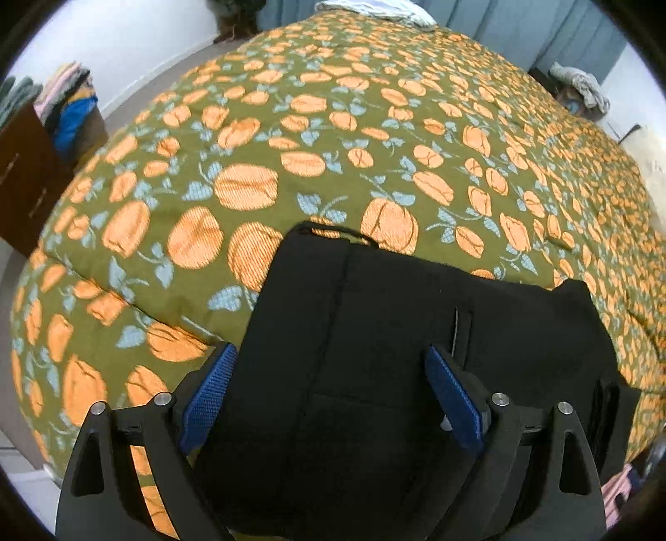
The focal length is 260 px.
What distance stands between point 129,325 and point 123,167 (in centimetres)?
17.7

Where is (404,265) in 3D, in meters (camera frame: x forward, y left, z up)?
(0.139, -0.041, 0.006)

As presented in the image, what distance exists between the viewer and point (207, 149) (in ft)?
0.673

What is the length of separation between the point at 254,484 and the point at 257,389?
0.048m

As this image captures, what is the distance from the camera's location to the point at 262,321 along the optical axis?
123mm

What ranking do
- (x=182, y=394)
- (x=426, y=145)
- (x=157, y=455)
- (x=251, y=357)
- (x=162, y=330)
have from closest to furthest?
1. (x=157, y=455)
2. (x=182, y=394)
3. (x=251, y=357)
4. (x=162, y=330)
5. (x=426, y=145)

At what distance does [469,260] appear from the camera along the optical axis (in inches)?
7.43

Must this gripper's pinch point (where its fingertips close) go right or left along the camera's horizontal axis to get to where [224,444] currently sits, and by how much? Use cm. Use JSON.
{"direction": "left", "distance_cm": 4.8}

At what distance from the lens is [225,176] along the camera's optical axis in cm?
19.0

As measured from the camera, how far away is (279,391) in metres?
0.107

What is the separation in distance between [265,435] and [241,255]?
0.111 m

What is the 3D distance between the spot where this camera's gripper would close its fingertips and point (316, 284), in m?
0.031

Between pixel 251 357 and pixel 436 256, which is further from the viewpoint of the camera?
pixel 436 256

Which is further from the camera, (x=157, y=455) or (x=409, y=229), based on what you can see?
(x=409, y=229)

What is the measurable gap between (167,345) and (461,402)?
15.4cm

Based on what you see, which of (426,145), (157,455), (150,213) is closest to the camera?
(157,455)

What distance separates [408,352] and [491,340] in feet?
0.180

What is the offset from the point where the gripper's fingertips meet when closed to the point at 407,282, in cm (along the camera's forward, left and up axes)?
(0.4, -4.2, 3.1)

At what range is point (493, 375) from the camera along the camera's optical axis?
116 mm

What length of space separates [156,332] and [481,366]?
195 mm

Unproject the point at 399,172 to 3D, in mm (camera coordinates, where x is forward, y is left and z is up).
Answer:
(222, -65, 97)

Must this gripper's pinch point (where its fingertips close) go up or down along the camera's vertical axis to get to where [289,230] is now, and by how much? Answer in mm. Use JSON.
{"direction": "up", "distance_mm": 67}

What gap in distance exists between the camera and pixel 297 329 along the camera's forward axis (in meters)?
0.122

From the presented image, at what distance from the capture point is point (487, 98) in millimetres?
374

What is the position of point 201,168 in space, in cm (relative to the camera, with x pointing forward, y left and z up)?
(19.2, 11.3, 9.4)

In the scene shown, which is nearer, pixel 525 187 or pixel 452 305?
pixel 452 305

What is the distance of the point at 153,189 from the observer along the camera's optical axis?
17.6 cm
